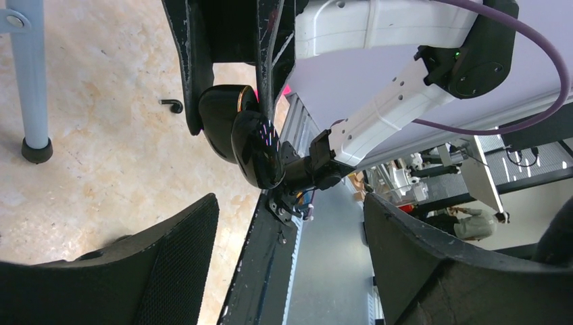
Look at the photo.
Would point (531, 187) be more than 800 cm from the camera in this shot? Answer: No
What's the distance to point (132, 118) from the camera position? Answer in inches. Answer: About 13.6 in
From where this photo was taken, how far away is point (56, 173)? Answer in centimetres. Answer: About 25.7 cm
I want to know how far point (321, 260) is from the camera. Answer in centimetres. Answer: About 62.8 cm
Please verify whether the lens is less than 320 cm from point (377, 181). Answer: Yes
